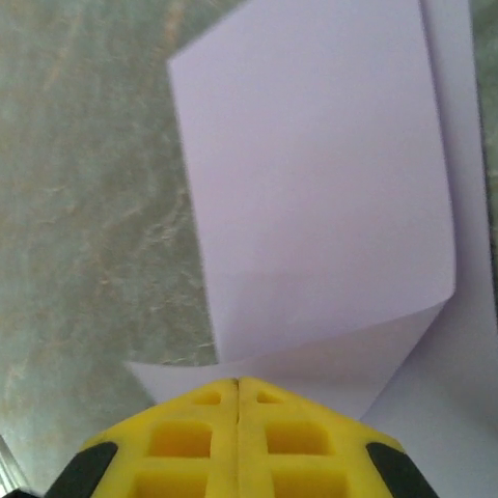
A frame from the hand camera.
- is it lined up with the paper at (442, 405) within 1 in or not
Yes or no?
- no
